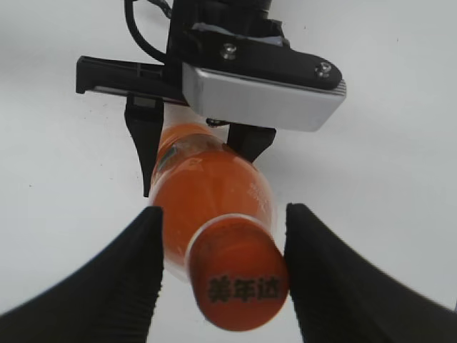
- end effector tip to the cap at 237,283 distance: 2cm.
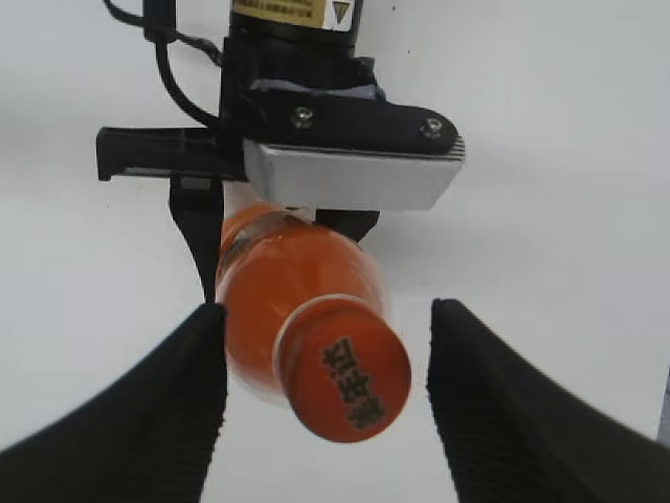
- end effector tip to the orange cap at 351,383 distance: 1cm.
